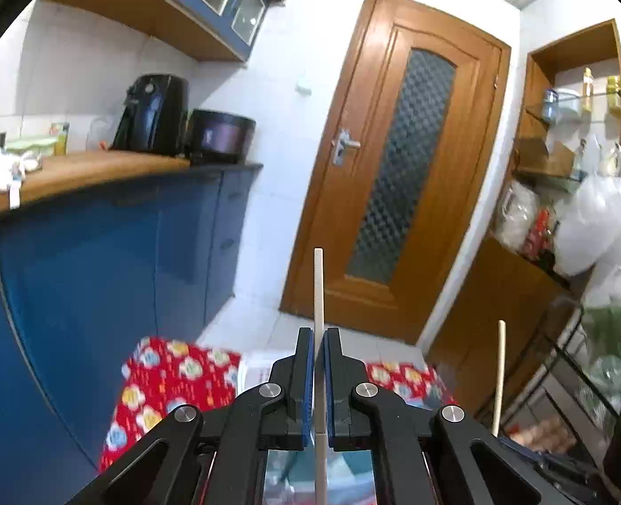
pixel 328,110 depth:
122.5 centimetres
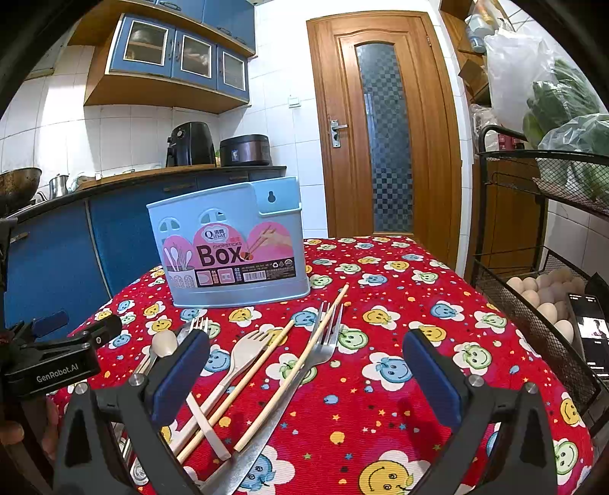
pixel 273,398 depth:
13.7 centimetres
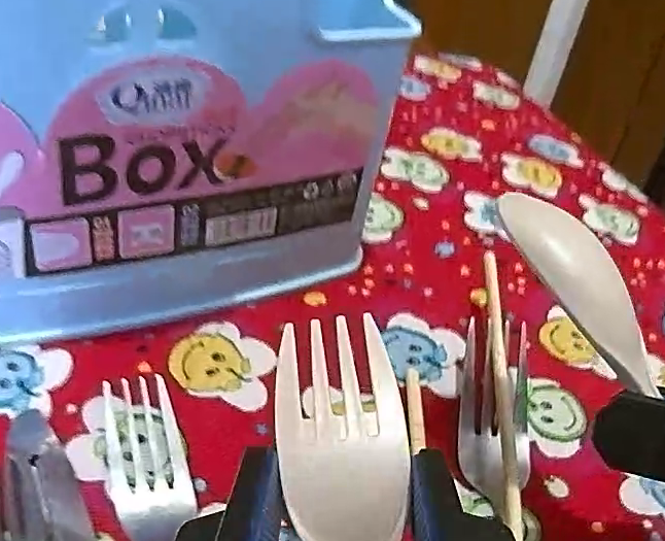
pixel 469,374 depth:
22.9 centimetres
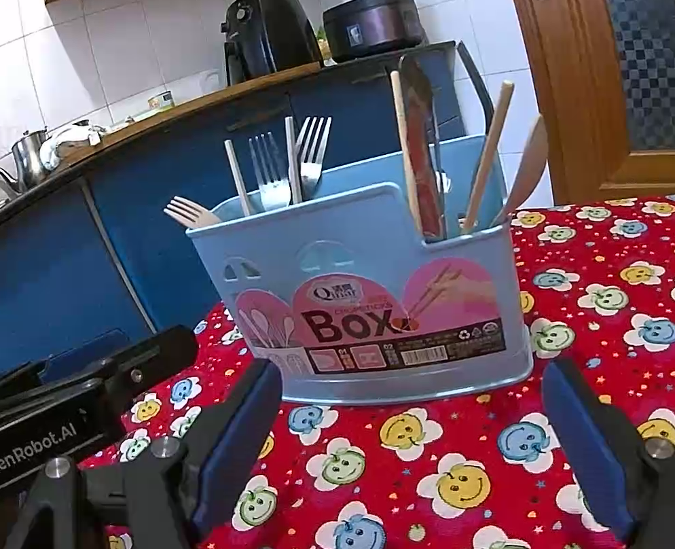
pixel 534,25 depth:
104.3 centimetres
